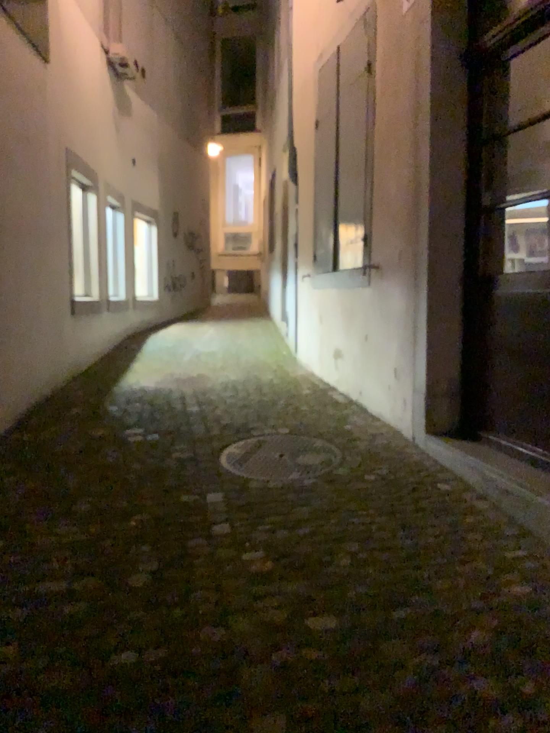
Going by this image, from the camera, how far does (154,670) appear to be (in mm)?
1819

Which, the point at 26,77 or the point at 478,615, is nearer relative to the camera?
the point at 478,615

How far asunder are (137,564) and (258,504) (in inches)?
27.9

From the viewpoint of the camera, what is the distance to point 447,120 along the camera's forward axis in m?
3.42

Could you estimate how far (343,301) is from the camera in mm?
4914

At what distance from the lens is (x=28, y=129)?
13.9 feet

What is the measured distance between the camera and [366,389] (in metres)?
4.44

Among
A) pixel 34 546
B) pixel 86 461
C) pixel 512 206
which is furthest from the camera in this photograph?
pixel 86 461

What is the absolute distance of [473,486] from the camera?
3049 millimetres

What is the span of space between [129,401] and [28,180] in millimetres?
1717

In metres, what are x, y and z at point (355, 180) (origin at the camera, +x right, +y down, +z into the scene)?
(0.63, -1.39, 4.78)

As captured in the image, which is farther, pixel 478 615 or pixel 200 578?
pixel 200 578

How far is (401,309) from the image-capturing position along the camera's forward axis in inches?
150

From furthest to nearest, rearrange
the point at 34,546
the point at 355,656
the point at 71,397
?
the point at 71,397
the point at 34,546
the point at 355,656

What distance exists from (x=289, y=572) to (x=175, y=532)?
0.59 meters

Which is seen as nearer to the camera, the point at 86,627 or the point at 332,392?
the point at 86,627

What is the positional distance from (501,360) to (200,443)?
1801 millimetres

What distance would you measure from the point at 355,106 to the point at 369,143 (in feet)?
2.51

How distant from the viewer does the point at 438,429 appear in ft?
12.0

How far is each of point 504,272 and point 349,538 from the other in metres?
1.61

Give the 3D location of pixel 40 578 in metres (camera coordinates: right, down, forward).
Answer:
(-0.87, 0.82, 2.29)

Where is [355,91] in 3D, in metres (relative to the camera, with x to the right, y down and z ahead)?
(0.64, -2.10, 4.82)

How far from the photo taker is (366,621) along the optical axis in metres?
2.03
